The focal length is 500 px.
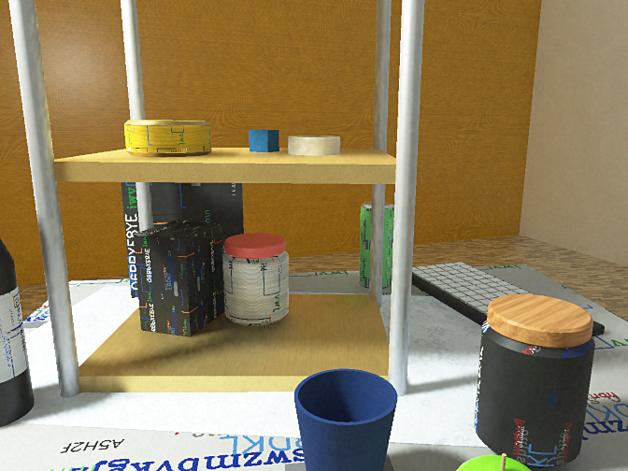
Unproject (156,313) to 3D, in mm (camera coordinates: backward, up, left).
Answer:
(-579, -90, 180)

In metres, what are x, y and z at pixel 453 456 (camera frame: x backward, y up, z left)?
(-0.392, -0.177, -0.112)

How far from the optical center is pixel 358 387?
1.229ft

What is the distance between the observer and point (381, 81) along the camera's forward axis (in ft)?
2.070

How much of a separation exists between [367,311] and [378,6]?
38.5 cm

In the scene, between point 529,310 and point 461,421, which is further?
point 461,421

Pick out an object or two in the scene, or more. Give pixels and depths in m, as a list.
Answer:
- jar (255, 278): 0.581 m
- block (264, 140): 0.573 m
- box (179, 277): 0.558 m

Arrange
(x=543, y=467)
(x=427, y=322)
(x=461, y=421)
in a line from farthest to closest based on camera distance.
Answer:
(x=427, y=322)
(x=461, y=421)
(x=543, y=467)

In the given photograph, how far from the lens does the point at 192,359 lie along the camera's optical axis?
0.520 metres

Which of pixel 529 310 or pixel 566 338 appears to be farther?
pixel 529 310

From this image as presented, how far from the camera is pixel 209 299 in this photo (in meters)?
0.606

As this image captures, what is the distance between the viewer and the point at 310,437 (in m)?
0.325

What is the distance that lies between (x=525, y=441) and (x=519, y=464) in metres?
0.081

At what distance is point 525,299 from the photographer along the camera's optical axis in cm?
40.6

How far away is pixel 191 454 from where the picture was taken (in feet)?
1.317

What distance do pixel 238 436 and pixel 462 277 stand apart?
484 millimetres

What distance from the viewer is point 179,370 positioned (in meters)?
0.498

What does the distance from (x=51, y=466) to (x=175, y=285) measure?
215mm
